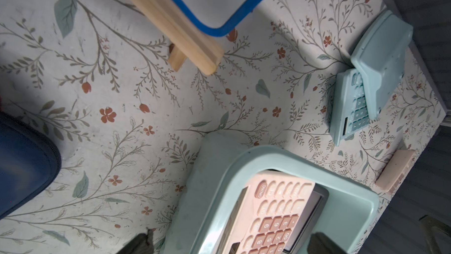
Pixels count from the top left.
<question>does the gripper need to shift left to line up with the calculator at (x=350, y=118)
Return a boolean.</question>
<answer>false</answer>
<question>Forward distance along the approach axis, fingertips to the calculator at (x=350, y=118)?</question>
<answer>24 centimetres</answer>
